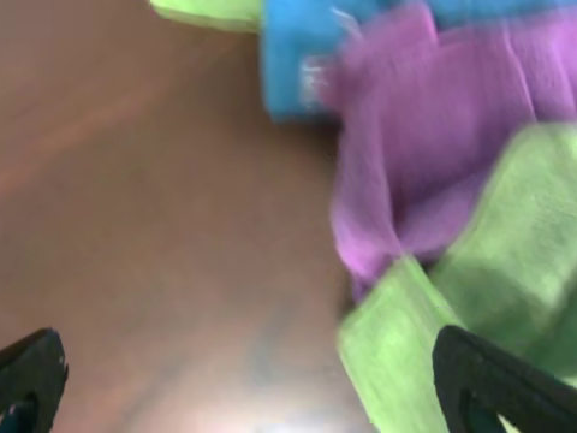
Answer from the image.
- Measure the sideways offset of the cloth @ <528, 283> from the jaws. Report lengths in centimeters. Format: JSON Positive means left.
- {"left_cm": -13.7}
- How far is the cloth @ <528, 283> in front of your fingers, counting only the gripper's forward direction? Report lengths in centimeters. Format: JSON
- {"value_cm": 8.5}
